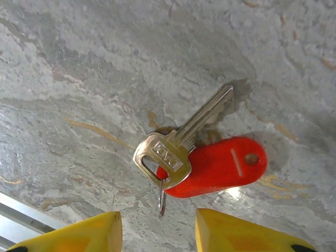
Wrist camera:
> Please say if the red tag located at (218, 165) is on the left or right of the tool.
right
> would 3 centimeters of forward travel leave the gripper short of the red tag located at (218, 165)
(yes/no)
no
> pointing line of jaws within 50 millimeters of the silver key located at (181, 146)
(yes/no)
yes
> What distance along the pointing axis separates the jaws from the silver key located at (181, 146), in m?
0.018 meters
